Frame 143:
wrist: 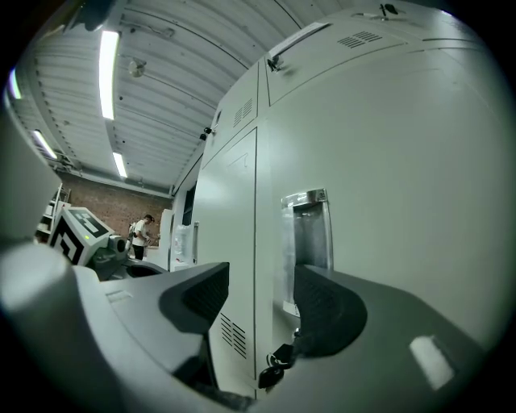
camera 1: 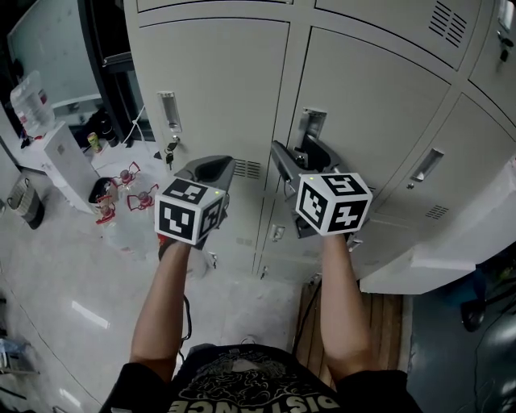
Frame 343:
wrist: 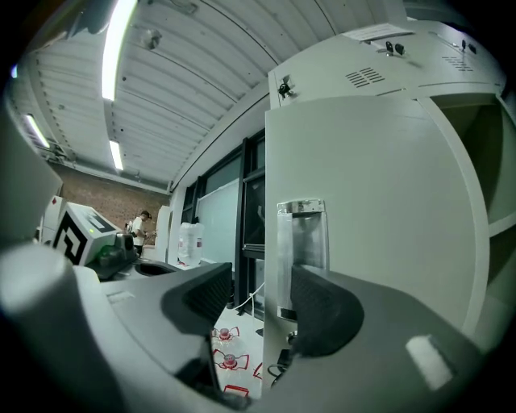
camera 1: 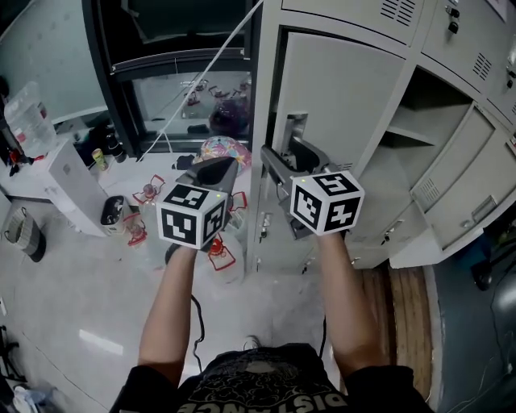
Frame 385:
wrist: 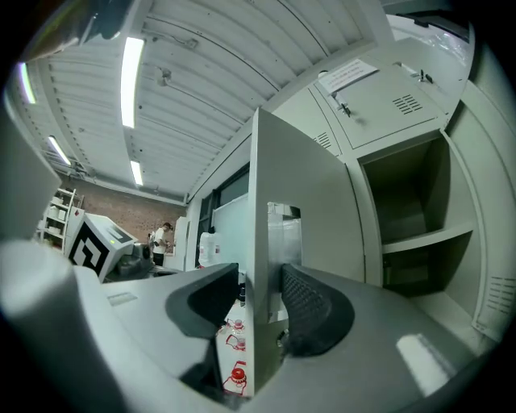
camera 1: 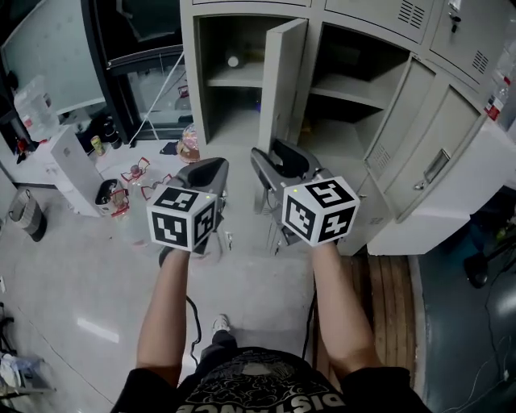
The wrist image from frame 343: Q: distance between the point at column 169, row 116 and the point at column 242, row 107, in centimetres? 120.9 cm
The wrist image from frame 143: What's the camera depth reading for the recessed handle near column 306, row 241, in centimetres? 10.2 cm
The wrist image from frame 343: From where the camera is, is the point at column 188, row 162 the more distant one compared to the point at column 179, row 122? yes
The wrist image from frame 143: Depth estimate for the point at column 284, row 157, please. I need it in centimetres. 13.6 cm
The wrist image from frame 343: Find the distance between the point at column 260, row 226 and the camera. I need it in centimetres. 129.9 cm
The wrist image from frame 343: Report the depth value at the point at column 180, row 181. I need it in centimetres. 309.1 cm
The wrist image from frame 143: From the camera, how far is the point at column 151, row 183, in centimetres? 340.1 cm
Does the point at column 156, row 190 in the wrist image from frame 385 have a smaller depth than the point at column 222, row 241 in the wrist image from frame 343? no
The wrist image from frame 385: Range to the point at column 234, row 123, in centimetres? 167.1 cm
